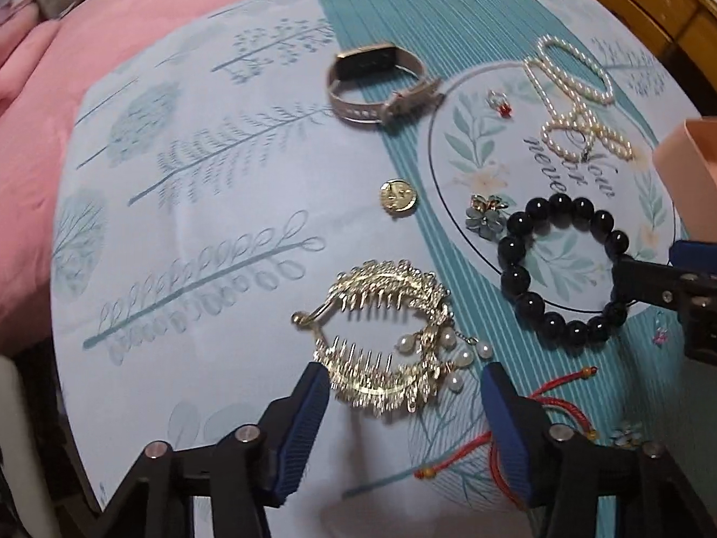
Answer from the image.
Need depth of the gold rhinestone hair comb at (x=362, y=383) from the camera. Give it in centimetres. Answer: About 15.4 cm.
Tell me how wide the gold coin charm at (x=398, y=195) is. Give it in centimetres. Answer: About 2.0 cm.
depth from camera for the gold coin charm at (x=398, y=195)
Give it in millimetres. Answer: About 175 mm.
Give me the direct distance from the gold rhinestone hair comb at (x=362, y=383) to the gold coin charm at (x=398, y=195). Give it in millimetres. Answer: About 99 mm.
